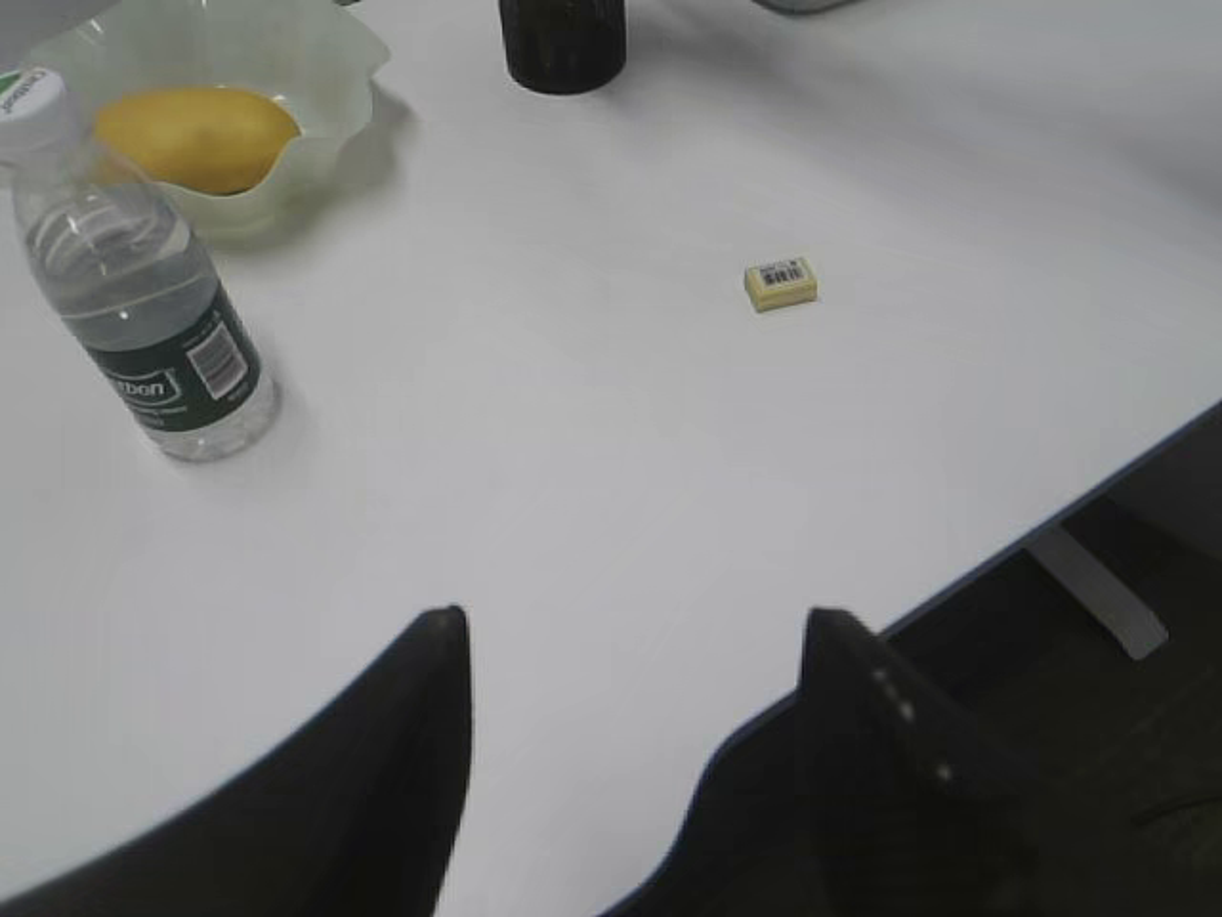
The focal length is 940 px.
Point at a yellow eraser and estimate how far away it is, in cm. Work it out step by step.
Pixel: (778, 285)
Opposite edges: (747, 291), (814, 276)
Span in pixels = √((814 − 747)² + (291 − 276)²) = 69 px
Actual span ≈ 3.4 cm
Depth = focal length × actual span / span in pixels = 940 × 3.4 / 69 = 46.3 cm
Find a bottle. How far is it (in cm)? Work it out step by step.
Pixel: (121, 266)
Opposite edges: (57, 311), (181, 218)
Span in pixels = √((181 − 57)² + (311 − 218)²) = 155 px
Actual span ≈ 5.6 cm
Depth = focal length × actual span / span in pixels = 940 × 5.6 / 155 = 34.0 cm
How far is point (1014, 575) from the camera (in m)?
1.131
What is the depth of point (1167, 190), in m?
0.514
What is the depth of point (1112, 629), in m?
1.059
